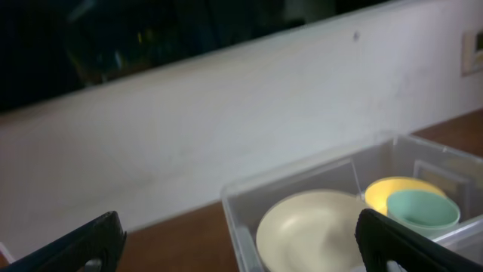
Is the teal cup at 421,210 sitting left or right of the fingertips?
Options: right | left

right

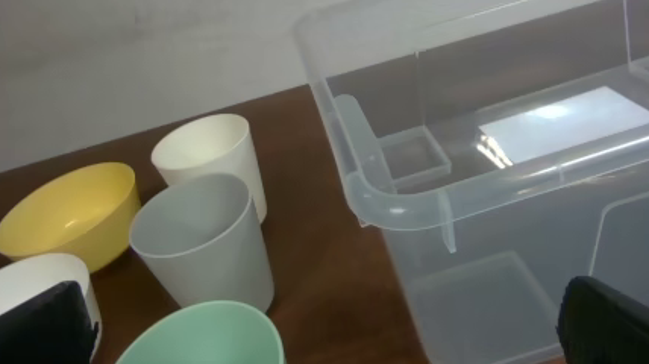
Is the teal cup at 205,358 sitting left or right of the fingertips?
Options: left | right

left

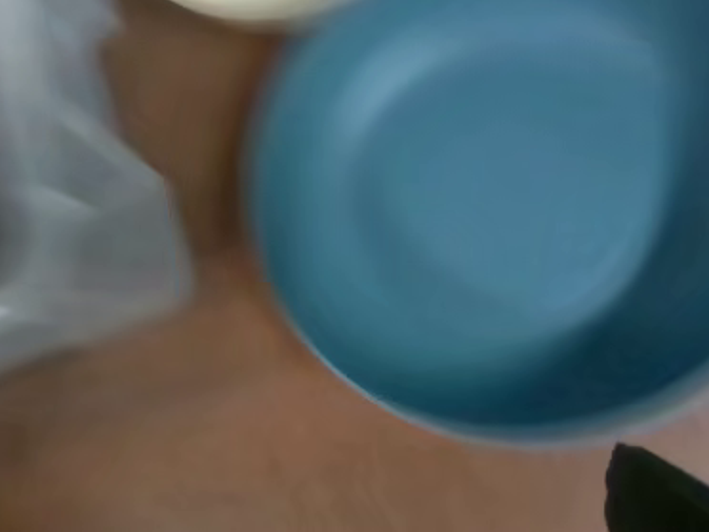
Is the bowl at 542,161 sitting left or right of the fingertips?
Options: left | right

right

